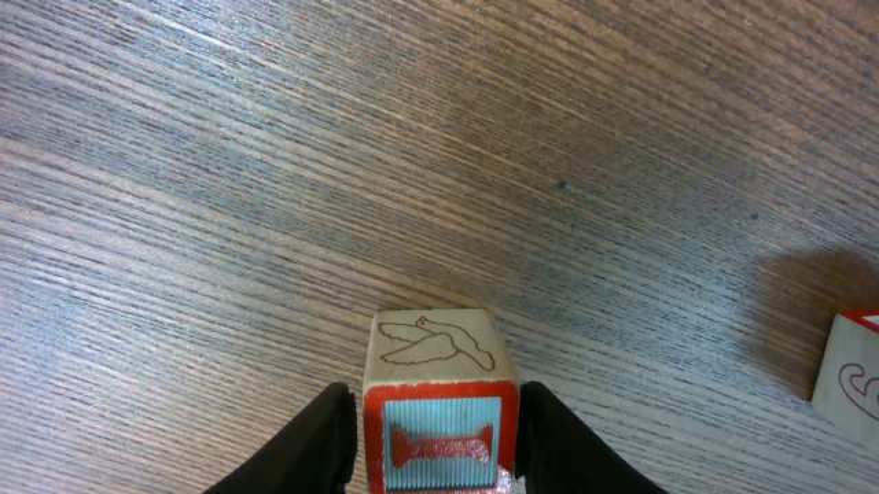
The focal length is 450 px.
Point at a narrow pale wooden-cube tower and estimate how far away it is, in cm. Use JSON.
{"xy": [441, 386], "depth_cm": 8.4}
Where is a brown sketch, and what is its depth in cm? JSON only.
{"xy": [441, 340], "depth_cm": 9.8}
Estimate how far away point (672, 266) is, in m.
0.114
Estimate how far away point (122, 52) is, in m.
0.091
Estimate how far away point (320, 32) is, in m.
0.092
